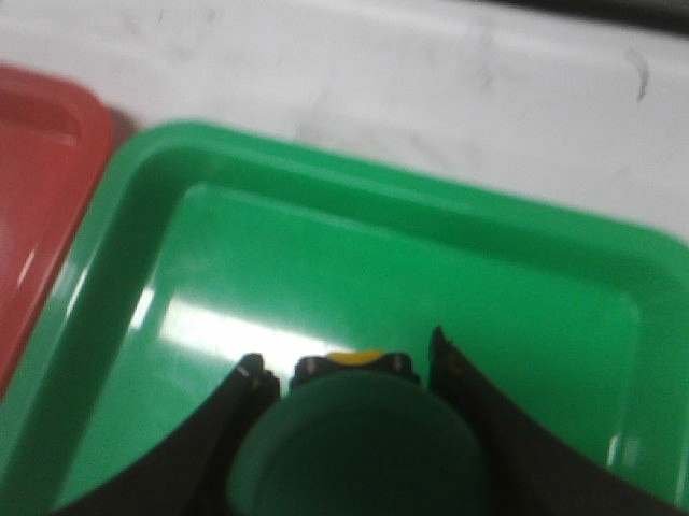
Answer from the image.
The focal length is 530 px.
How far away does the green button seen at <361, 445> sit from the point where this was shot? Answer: 7.3 centimeters
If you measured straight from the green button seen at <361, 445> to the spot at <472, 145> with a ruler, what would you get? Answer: 20.3 centimeters
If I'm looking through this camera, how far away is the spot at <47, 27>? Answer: 28.9 centimeters
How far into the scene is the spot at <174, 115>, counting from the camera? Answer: 27.0 centimeters
